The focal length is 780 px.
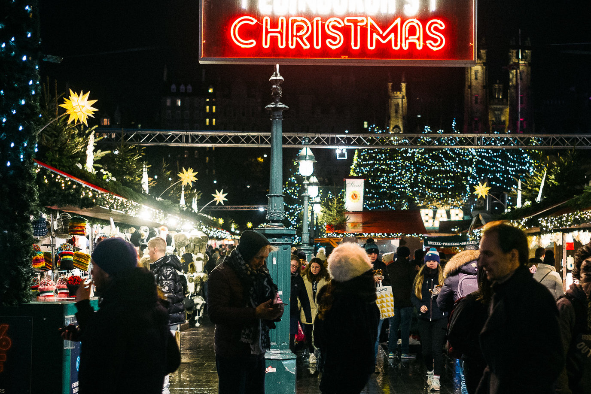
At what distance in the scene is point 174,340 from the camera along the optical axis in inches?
179

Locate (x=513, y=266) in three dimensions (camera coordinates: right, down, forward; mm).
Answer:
(1082, 346, 3800)

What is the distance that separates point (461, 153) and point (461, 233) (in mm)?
19686

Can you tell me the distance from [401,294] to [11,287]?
29.2ft

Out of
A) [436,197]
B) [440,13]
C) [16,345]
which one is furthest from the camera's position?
[436,197]

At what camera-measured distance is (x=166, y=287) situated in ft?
30.5

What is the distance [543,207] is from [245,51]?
15.6m

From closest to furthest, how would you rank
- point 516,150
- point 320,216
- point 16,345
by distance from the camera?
point 16,345
point 516,150
point 320,216

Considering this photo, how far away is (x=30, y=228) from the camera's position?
6361 millimetres

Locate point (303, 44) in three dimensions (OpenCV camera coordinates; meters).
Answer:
(0.09, -1.49, 7.65)

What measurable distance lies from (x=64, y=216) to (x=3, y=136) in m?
8.83

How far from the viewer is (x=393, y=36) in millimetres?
7566

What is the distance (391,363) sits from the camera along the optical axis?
13.7 metres

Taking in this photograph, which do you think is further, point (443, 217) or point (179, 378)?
point (443, 217)

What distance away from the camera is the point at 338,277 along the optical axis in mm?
5506

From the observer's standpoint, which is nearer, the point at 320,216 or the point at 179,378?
the point at 179,378

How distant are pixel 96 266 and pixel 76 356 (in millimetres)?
2697

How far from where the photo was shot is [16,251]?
6205 millimetres

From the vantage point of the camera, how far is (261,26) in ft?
25.1

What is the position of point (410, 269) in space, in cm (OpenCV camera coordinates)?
(210, 131, 1398)

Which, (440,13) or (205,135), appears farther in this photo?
(205,135)

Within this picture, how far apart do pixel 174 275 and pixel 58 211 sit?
5.33 m

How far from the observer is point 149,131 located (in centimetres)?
3631
